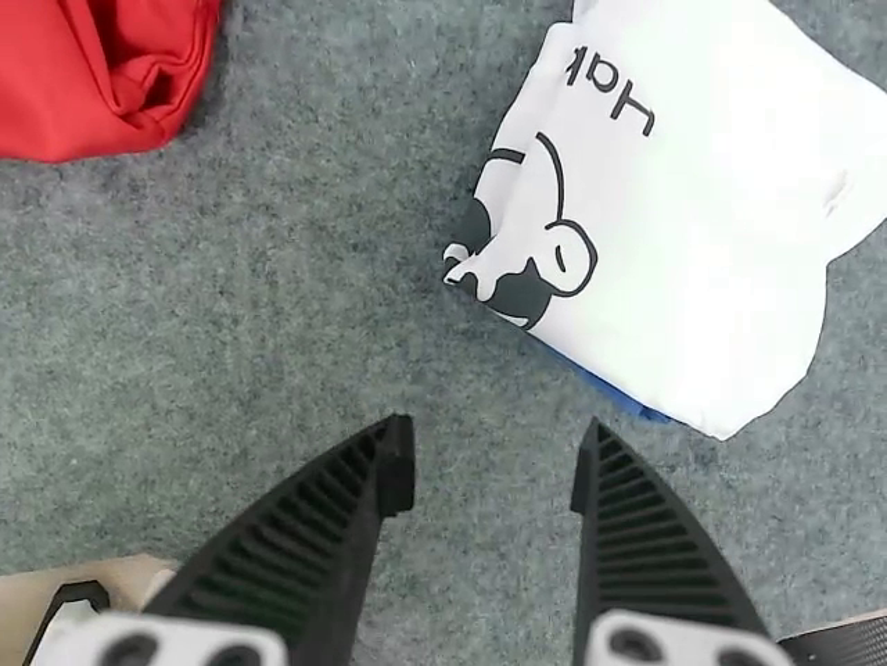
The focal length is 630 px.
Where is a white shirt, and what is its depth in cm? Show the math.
Location: (693, 208)
Endpoints: (509, 109), (826, 272)
Size in pixels = sqrt((826 - 509)^2 + (272 - 109)^2) = 356 px
Real size: about 13.9 cm
Distance = focal length * real size / size in pixels = 630 * 13.9 / 356 = 24.6 cm
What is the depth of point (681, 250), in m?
0.23
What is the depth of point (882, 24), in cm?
29.1
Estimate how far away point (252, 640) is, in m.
0.07
